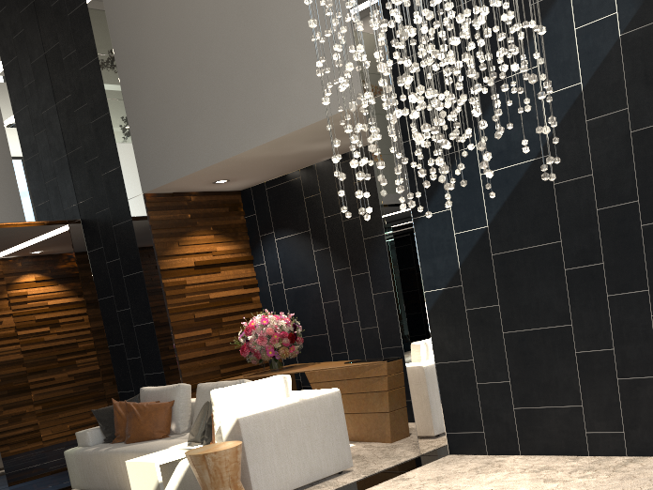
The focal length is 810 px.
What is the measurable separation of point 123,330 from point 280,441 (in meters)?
4.23

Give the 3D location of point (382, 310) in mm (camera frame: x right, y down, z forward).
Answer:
(570, 663, 8337)

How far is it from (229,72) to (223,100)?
0.25 m

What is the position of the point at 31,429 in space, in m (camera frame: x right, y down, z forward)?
(-4.36, 2.69, 11.79)

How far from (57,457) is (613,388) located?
7687mm

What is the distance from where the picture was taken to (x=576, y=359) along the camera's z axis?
5401mm

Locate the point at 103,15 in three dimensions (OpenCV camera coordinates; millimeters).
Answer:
(-2254, -2251, 9050)

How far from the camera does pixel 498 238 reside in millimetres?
5805

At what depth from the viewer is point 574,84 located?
5.37m

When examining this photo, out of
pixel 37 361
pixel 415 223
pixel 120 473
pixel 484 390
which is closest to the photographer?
pixel 484 390

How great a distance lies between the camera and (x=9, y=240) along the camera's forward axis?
10.6 m

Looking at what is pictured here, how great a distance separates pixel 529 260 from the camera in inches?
222

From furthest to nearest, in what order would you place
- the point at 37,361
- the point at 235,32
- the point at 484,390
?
the point at 37,361, the point at 235,32, the point at 484,390

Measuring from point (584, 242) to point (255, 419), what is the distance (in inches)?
99.3

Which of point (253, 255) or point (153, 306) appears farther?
point (253, 255)

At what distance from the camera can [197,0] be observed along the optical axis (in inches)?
313

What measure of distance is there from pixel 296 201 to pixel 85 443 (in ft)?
11.3

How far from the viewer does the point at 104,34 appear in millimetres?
9072

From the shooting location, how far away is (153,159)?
8685mm

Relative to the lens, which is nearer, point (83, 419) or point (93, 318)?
point (93, 318)

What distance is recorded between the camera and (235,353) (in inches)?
366

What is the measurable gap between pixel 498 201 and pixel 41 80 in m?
6.19

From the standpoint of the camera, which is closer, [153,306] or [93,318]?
[153,306]
